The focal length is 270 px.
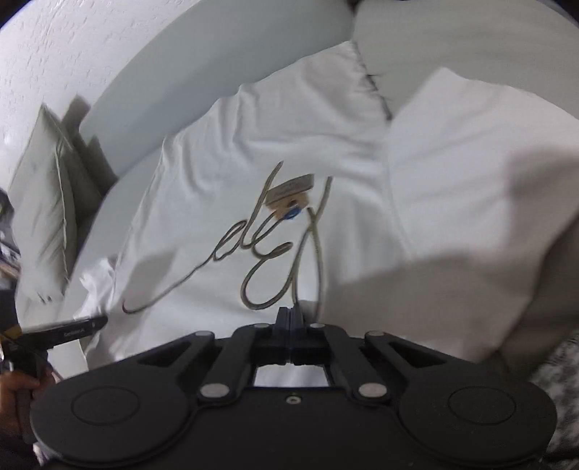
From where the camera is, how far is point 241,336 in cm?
8.8

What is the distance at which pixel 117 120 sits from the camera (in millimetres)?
575

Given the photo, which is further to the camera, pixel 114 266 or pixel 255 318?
pixel 114 266

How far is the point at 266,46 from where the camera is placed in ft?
1.377

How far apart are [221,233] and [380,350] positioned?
0.692 feet

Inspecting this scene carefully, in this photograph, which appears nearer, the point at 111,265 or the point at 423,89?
the point at 423,89

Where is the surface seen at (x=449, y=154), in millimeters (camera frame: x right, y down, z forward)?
(109, -68, 158)

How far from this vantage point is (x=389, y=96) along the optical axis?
0.238 metres

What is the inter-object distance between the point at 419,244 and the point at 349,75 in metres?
0.287

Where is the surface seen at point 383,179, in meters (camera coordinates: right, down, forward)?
(0.070, -0.057, 0.199)

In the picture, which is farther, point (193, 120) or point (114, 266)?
point (193, 120)

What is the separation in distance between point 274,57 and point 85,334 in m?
0.571

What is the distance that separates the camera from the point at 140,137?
60.3cm

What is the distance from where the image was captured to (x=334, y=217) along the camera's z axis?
194 mm

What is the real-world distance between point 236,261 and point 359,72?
1.011 ft

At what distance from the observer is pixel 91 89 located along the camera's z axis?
1.900 ft

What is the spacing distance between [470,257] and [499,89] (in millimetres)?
122

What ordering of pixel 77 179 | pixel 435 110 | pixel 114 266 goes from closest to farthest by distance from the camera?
pixel 435 110, pixel 114 266, pixel 77 179

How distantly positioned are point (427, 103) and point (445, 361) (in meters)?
0.208

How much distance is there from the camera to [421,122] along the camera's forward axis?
0.615ft

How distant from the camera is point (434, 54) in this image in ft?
0.594

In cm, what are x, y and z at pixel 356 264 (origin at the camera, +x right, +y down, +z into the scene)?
(3.9, 0.8, 16.9)

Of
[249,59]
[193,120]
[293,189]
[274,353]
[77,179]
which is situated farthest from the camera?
[77,179]
